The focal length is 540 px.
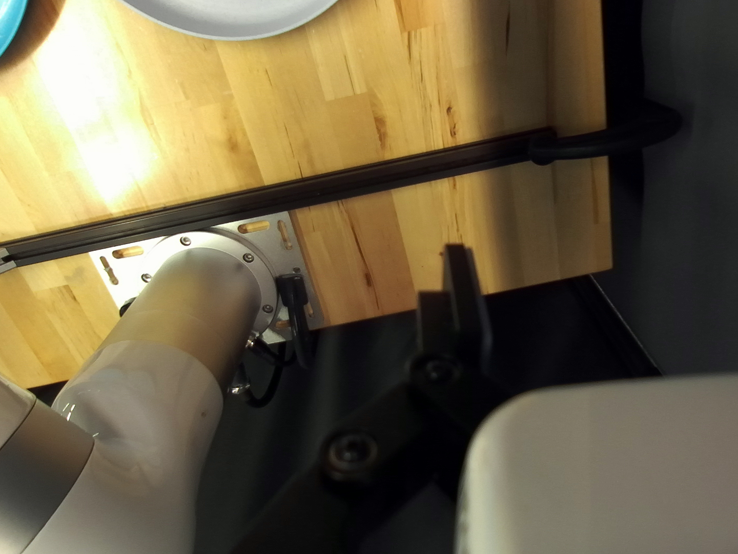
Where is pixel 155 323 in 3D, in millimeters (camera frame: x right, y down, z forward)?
(-144, 32, 379)

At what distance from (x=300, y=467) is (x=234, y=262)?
31.2 centimetres

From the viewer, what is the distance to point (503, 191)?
0.472 m

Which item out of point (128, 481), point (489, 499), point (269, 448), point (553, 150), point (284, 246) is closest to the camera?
point (489, 499)

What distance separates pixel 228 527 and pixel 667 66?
654mm

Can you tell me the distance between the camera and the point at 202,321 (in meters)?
0.397

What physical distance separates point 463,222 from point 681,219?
0.674 feet

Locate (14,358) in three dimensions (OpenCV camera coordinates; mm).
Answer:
(-357, 82, 573)

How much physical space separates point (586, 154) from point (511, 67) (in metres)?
0.094

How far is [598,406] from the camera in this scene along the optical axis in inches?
2.89

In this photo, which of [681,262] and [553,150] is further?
[681,262]

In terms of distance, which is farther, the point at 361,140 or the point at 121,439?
the point at 361,140

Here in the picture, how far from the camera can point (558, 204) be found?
0.477 meters

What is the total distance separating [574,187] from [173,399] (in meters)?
0.360

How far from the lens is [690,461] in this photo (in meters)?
0.065

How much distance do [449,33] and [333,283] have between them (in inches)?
9.48

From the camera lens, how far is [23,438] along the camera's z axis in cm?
25.4

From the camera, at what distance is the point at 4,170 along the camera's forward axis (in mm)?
480

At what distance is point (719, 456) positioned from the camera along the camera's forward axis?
2.55 inches

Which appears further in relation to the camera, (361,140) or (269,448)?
(269,448)

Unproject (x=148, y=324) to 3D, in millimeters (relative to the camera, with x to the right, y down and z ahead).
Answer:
(-148, 32, 379)

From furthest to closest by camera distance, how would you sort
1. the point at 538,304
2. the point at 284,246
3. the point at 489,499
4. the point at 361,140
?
the point at 538,304, the point at 284,246, the point at 361,140, the point at 489,499

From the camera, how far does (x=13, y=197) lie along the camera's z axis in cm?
49.1
